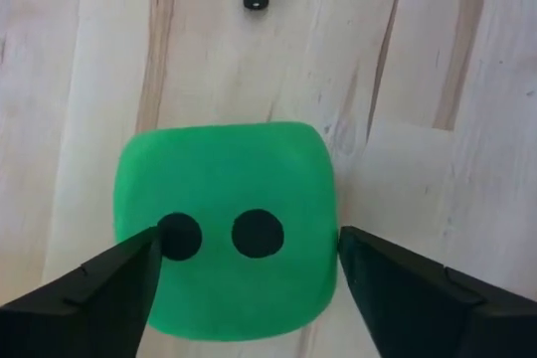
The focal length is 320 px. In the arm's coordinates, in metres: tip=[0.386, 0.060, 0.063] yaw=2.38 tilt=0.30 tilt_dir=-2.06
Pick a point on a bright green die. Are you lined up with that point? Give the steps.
Bright green die: pixel (226, 234)
Where the gripper would land: (253, 237)
Offset right in the picture ≈ -0.010 m
Offset up in the picture ≈ 0.002 m
Picture right, in the arm's axes = (cos(yaw), sin(yaw)) = (cos(2.38), sin(2.38)) = (-0.724, 0.690)
Picture up, in the arm's axes = (-sin(yaw), cos(yaw)) = (-0.690, -0.724)
Move = offset right × picture right + offset up × picture up = -0.010 × (-0.724, 0.690) + 0.002 × (-0.690, -0.724) = (0.006, -0.008) m
Goal = tip + move = (0.386, 0.060) + (0.006, -0.008) = (0.392, 0.052) m
Length of the move = √(0.006² + (-0.008)²) = 0.010 m
Lined up (within 0.02 m)? 0.010 < 0.02, so yes
